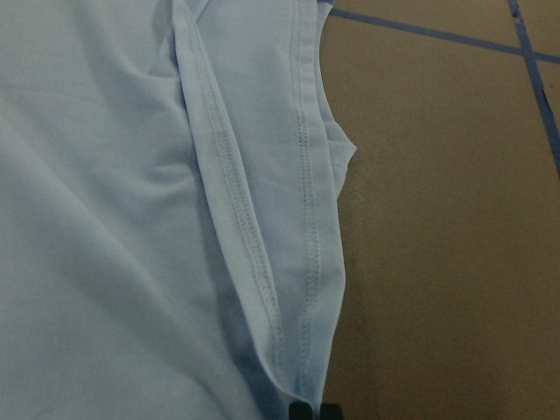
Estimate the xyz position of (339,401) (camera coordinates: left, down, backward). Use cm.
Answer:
(-2.5, 8.2, -17.3)

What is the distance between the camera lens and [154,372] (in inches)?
6.58

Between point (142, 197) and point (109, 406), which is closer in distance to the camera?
point (109, 406)

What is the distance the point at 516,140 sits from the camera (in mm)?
278

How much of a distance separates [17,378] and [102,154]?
11.5cm

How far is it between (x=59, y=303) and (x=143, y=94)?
133mm

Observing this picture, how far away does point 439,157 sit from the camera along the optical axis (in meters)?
0.259

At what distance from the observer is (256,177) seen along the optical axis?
0.227 meters

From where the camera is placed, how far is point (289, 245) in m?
0.205

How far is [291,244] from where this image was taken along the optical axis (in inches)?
8.07

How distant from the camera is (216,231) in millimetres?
201

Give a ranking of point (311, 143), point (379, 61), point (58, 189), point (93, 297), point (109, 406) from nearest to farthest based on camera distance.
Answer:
point (109, 406)
point (93, 297)
point (58, 189)
point (311, 143)
point (379, 61)

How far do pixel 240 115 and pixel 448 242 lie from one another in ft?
0.470

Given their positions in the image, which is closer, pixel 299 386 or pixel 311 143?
pixel 299 386

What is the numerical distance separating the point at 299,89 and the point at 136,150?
0.114 m

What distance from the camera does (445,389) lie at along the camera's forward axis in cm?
18.1

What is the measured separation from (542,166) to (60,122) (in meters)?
0.301

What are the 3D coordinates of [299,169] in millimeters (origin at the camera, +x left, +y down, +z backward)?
(-11, -23, -234)

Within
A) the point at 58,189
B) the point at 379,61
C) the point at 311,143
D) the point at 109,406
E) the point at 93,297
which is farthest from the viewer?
the point at 379,61

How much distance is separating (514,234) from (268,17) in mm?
228

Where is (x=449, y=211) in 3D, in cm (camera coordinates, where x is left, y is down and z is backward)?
(-9.8, 0.2, -23.7)

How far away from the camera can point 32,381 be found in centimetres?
15.9
